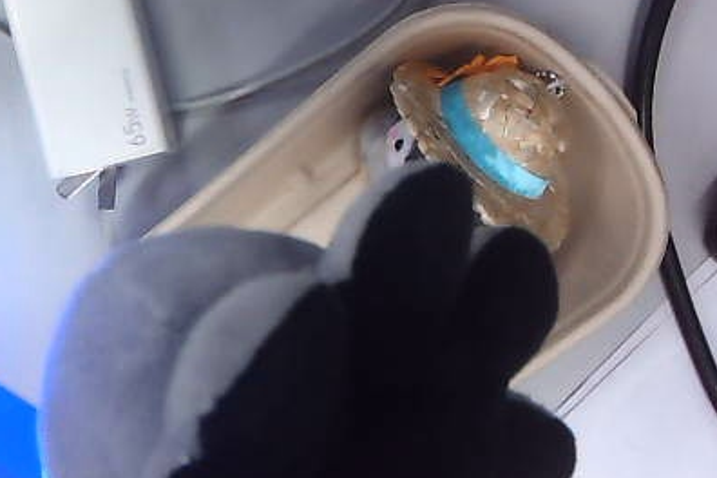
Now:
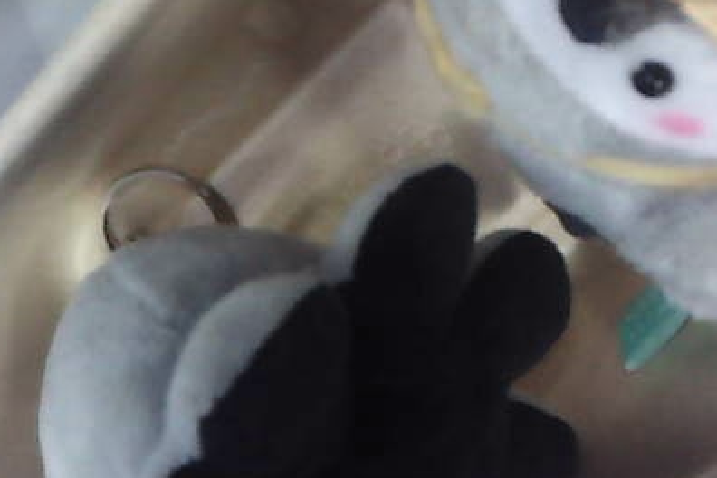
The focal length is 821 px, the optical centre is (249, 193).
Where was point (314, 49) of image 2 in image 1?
[320, 197]
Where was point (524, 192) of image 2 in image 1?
hidden
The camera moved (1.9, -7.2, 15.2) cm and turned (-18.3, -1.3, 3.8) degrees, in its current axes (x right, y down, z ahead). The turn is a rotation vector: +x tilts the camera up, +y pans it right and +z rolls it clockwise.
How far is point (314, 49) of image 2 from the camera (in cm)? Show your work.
In image 1: (320, 197)
Lens distortion: small
Without the rotation = (320, 197) rotated by (18.3, 1.3, -3.8) degrees = (334, -80)
Parallax in y = -80 − 49 = -129 px
Pixels from centre = -80 − 193 = -273 px
Depth = (focal length × move down − pixels from centre × move ahead) ÷ parallax = (821 × (-7.2) − (-273) × 15.2) ÷ (-129) = (-5911.2 − (-4149.6)) ÷ (-129) = -1761.6 ÷ (-129) = 13.7 cm
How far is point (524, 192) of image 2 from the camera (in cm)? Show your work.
In image 1: hidden, so can't triangulate
Depth ≈ 14.8 cm
